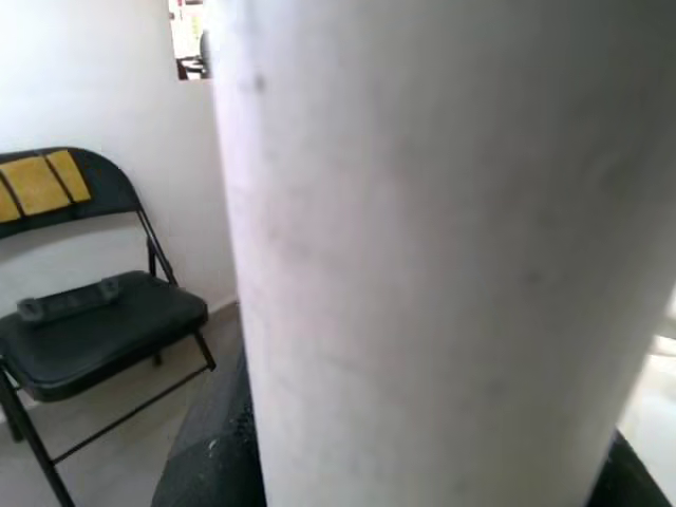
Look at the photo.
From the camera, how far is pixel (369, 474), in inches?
I'd say 2.6 inches.
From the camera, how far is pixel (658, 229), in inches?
I'd say 2.3 inches.
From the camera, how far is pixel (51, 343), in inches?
I'd say 33.1 inches.
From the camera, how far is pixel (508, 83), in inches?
I'd say 2.1 inches.
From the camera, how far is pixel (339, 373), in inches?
I'd say 2.4 inches.
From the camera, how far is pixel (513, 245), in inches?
I'd say 2.2 inches.
